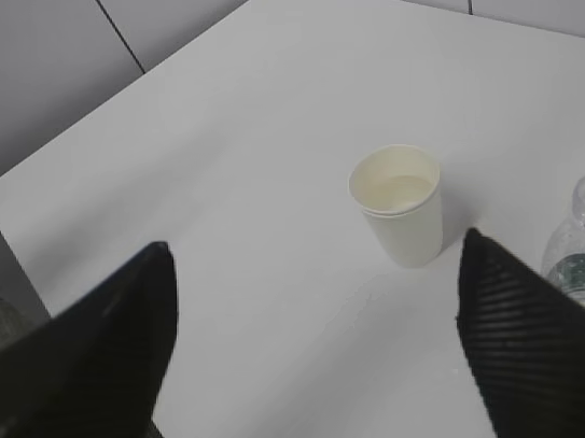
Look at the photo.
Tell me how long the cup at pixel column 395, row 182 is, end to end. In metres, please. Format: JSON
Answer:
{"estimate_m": 0.104}
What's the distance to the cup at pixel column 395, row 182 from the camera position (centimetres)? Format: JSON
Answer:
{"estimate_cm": 46.2}
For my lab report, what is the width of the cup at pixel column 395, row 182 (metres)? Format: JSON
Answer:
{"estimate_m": 0.064}
